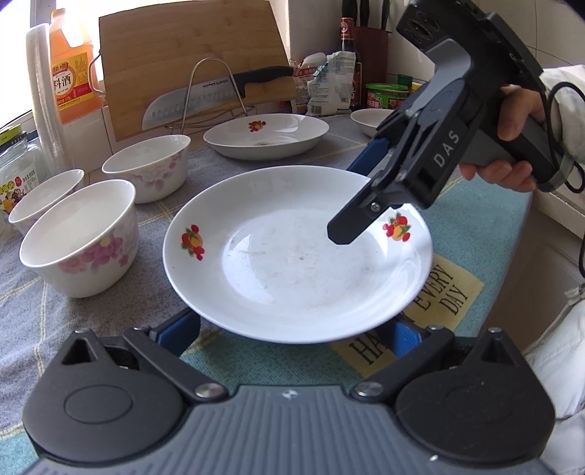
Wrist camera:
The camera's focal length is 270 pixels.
What's the distance to the point at (233, 271) from the camera position?
18.1 centimetres.
Are the camera and the bamboo cutting board at pixel (190, 62) separated by more than 20 centimetres?
Yes.
depth check: the point at (81, 228) vs the knife at pixel (205, 99), which is farther
The knife at pixel (205, 99).
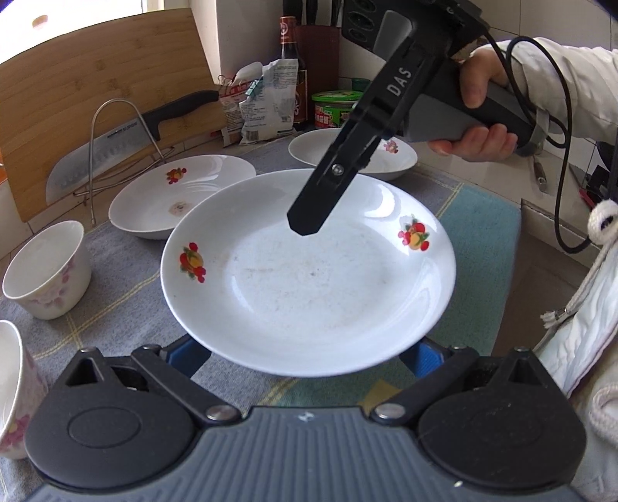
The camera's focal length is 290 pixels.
What's the distance to the green tin at pixel (332, 108) from the camera position?
47.6 centimetres.
Are the camera and the wooden board at pixel (97, 97) separated by more than 10 centimetres?
Yes.
depth check: the point at (395, 27) vs the point at (186, 382), which is farther
The point at (395, 27).
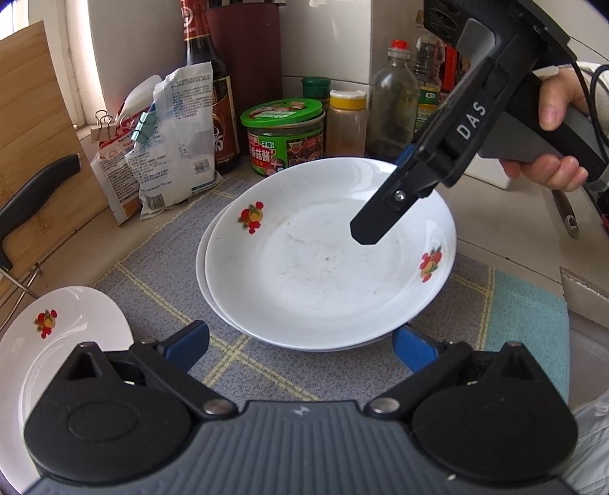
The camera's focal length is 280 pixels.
What's the distance to the grey checked mat at pixel (160, 266) from the camera position?
23.9 centimetres.
Are the camera and the dark sauce bottle at pixel (226, 130) separated by more than 40 centimetres?
No.
depth check: the point at (448, 454) vs the point at (86, 119), which is farther
The point at (86, 119).
